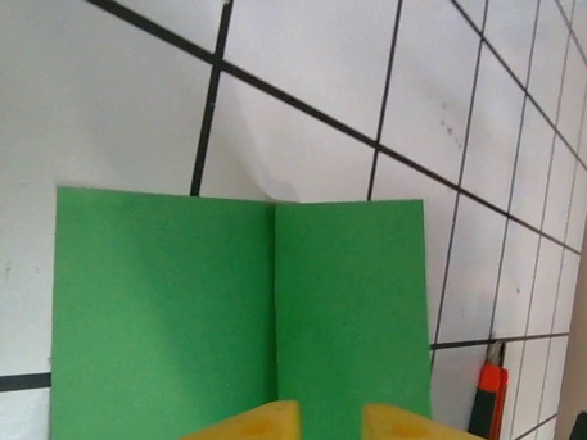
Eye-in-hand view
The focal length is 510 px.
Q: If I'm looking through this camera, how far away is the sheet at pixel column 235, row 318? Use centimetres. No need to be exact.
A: 18 centimetres.
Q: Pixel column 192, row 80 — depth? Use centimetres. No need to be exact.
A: 16 centimetres.
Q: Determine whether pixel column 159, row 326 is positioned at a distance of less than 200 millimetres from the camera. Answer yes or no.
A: Yes.
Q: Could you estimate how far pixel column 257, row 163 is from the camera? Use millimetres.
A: 185 millimetres.
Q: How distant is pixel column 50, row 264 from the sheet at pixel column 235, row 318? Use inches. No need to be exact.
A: 3 inches.
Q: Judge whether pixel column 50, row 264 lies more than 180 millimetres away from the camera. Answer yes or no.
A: No.
